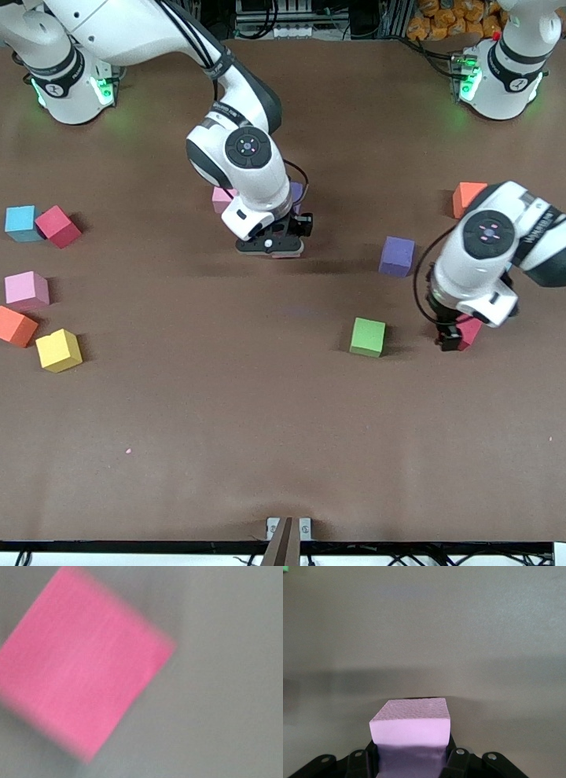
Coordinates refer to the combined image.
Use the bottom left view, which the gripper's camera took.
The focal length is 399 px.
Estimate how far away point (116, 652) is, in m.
0.168
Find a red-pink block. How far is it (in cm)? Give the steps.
Location: (78, 659)
Edges: (20, 619), (131, 704)
Span in pixels = √((131 - 20)² + (704 - 619)²) = 140 px
Real span ≈ 5.9 cm
Distance from the camera = focal length · real span / span in pixels = 399 · 5.9 / 140 = 16.8 cm
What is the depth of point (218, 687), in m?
0.233
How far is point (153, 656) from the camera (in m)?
0.169
